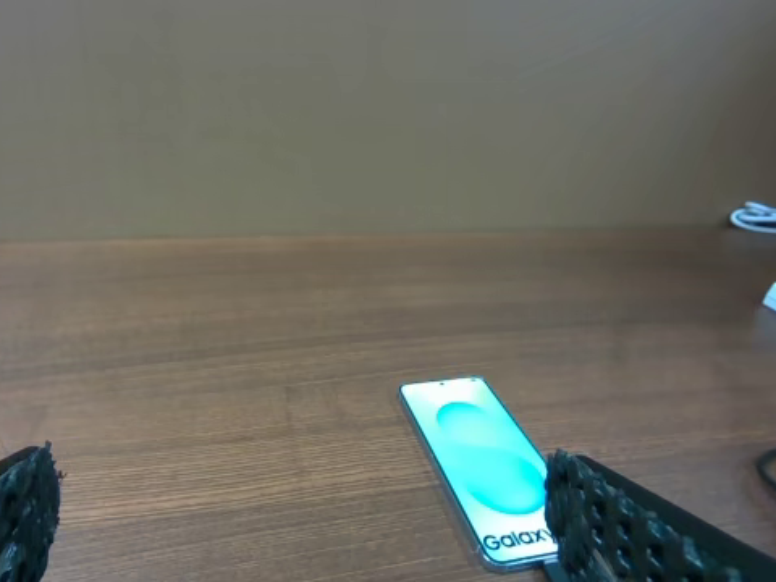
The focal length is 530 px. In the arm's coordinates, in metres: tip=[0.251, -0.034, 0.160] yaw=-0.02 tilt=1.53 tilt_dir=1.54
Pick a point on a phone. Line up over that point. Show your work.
Phone: pixel (490, 463)
Where the gripper would land: below the picture
Error right in the picture ~ 0.122 m
Error up in the picture ~ 0.166 m
Picture right, in the arm's axes = (cos(yaw), sin(yaw)) = (cos(-0.02), sin(-0.02)) = (1.000, -0.020)
Picture up, in the arm's axes = (-sin(yaw), cos(yaw)) = (0.020, 1.000)
Move = error right * picture right + error up * picture up = 0.122 * (1.000, -0.020) + 0.166 * (0.020, 1.000) = (0.125, 0.164) m
Goal = tip + move = (0.251, -0.034) + (0.125, 0.164) = (0.376, 0.130) m
Distance to move = sqrt(0.125**2 + 0.164**2) = 0.206 m
Already lined up (within 0.02 m)? 0.206 >= 0.02, so no
